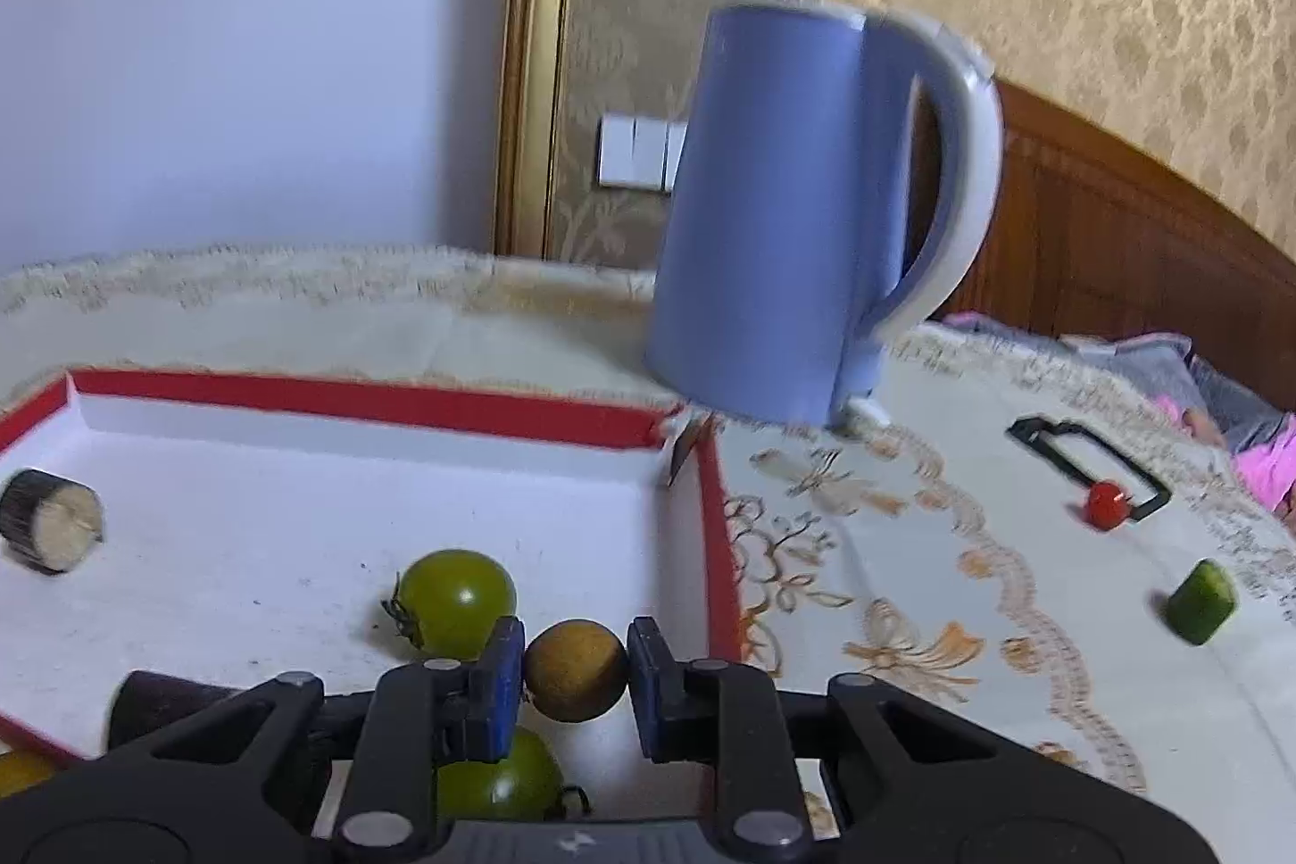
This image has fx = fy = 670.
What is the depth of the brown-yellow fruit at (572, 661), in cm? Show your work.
Real span: about 2.0 cm
Edge pixels: (560, 623), (591, 717)
Span in the image = sqrt((591 - 560)^2 + (717 - 623)^2) = 99 px
Depth = focal length * real span / span in the image = 670 * 2.0 / 99 = 13.5 cm
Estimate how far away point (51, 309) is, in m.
0.455
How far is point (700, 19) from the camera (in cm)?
71.0
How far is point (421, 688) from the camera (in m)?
0.086
